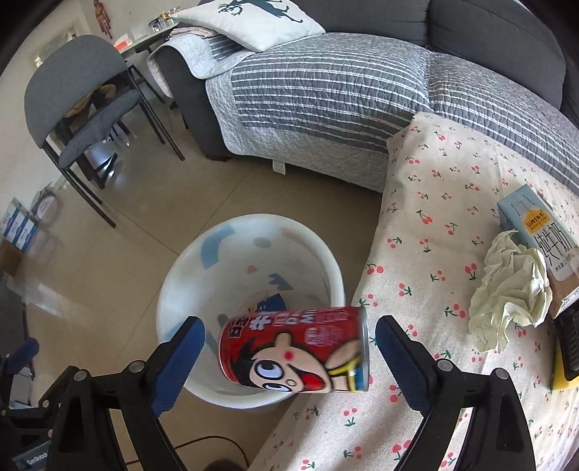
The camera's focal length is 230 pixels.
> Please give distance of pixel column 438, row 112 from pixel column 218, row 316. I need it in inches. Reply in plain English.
Going straight from pixel column 438, row 112 to pixel column 218, row 316 covers 18.8 in.
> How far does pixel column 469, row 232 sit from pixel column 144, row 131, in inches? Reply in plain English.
The Euclidean distance from pixel column 144, row 131 to pixel column 469, row 232 measures 77.7 in.
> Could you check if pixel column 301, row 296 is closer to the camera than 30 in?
yes
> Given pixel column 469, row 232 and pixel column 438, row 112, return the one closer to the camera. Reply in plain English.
Of pixel column 469, row 232 and pixel column 438, row 112, the shallower in depth is pixel column 469, row 232.
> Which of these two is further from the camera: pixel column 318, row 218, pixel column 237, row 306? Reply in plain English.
Seen from the camera, of pixel column 318, row 218 and pixel column 237, row 306 the further one is pixel column 318, row 218.
